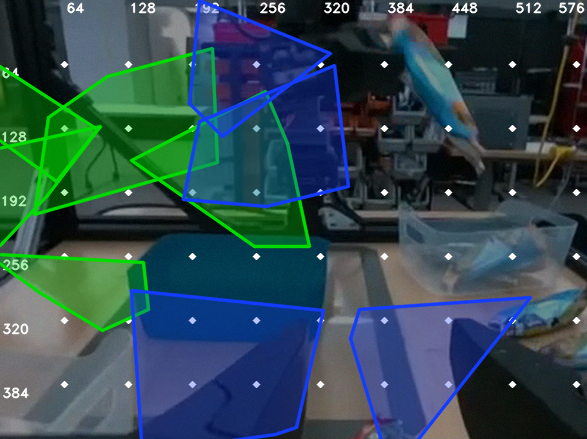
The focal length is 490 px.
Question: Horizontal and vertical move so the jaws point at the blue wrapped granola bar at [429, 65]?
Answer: Right 6.4 centimetres, up 6.1 centimetres.

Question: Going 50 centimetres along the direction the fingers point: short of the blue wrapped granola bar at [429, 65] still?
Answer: Nope.

